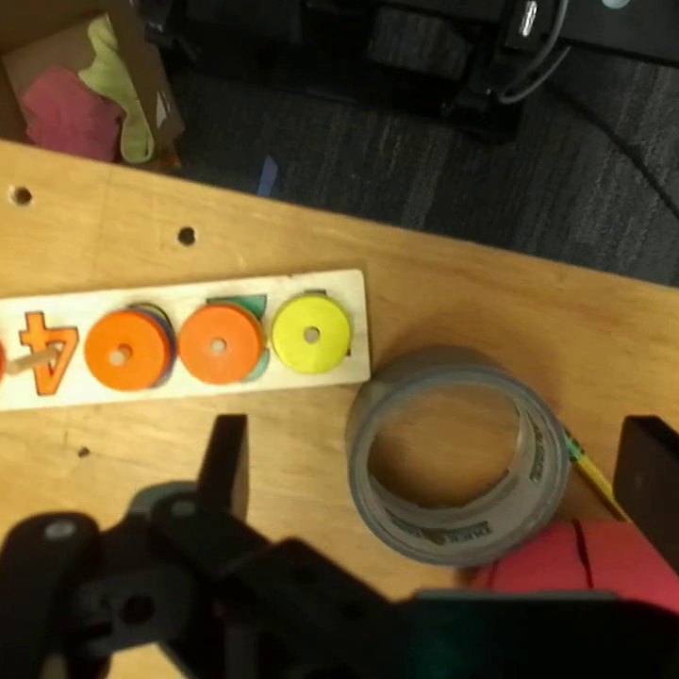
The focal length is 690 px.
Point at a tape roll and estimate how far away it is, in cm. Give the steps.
Position in the image: (450, 536)
Opposite edges: (390, 546), (510, 376)
Span in pixels = sqrt((510 - 390)**2 + (546 - 376)**2) = 208 px
Actual span ~ 8.9 cm
Distance from the camera = focal length * actual span / span in pixels = 690 * 8.9 / 208 = 29.5 cm
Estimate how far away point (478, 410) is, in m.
0.336
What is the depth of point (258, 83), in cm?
115.8
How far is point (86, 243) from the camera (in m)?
0.330
